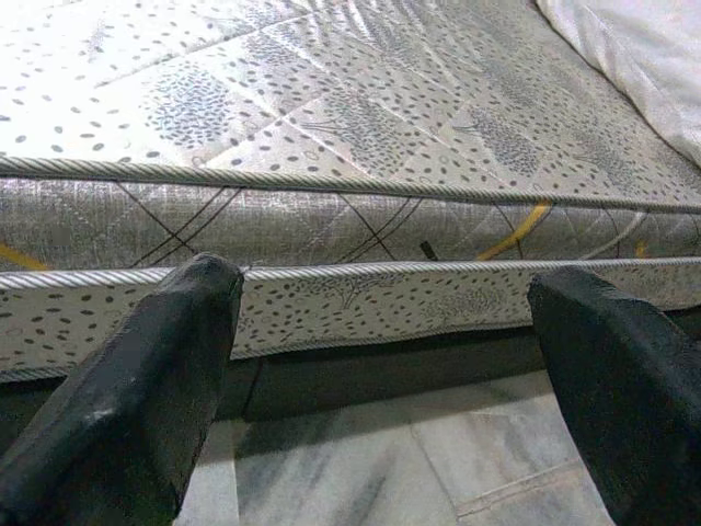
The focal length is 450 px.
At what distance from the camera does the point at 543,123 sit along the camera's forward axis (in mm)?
523

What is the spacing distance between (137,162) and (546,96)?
509 millimetres

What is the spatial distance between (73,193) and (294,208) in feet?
0.450

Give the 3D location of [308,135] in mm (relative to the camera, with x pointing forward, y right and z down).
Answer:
(364, -35, -101)

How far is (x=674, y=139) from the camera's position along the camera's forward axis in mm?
616

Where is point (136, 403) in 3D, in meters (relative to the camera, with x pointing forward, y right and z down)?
(0.056, -0.027, 0.018)

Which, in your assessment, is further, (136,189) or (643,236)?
(643,236)

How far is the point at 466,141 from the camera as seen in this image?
1.437ft

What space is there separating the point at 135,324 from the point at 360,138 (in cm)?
34.1

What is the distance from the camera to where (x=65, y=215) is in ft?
0.883

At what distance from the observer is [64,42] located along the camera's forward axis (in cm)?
34.0

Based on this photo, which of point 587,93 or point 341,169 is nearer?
point 341,169

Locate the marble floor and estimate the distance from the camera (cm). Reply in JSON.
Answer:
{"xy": [362, 471], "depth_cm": 64.5}

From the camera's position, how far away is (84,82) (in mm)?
321

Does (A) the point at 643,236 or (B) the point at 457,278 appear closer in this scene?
(B) the point at 457,278

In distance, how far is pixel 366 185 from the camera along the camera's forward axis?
1.125 ft

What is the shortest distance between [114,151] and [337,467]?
52.3 centimetres

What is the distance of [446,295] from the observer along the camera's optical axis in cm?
45.5
